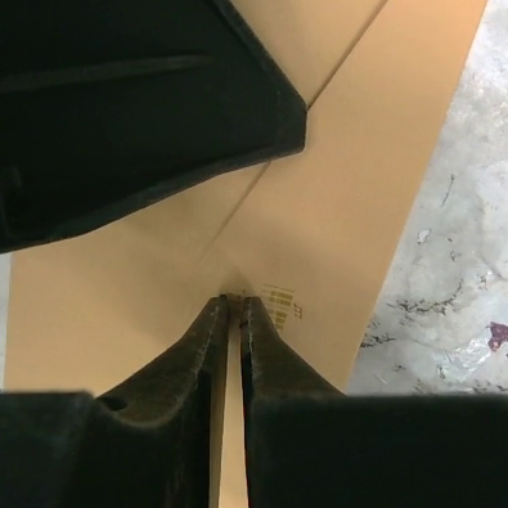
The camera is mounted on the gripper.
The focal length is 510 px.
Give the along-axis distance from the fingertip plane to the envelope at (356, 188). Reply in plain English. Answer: Measured along the approach axis, the fingertips are short of the envelope at (356, 188) by 1.7 cm.
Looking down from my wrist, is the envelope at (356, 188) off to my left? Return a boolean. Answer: false
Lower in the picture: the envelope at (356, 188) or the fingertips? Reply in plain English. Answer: In the picture, the fingertips appear lower than the envelope at (356, 188).
